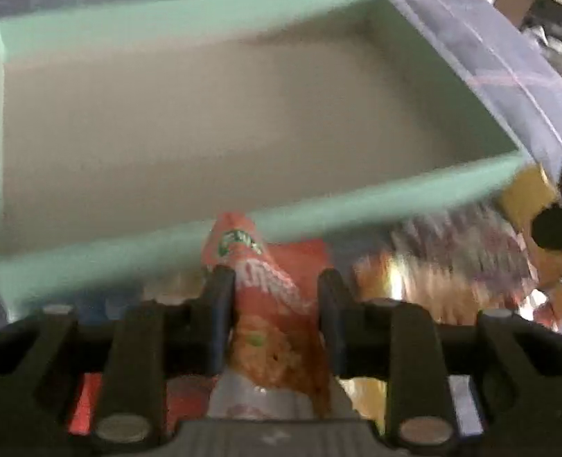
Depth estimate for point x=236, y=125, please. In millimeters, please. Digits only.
406

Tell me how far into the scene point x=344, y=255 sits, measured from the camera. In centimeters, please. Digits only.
35.5

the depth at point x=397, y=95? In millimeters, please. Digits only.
469

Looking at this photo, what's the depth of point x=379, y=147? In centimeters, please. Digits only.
42.3

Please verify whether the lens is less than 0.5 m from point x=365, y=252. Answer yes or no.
Yes

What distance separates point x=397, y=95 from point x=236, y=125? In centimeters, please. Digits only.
16.6

